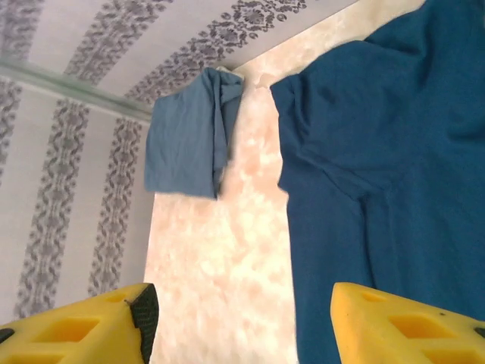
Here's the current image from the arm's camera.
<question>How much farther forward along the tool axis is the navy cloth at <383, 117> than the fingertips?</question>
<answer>About 9.6 in, forward only.</answer>
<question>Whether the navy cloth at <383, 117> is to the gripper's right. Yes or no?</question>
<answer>Yes</answer>
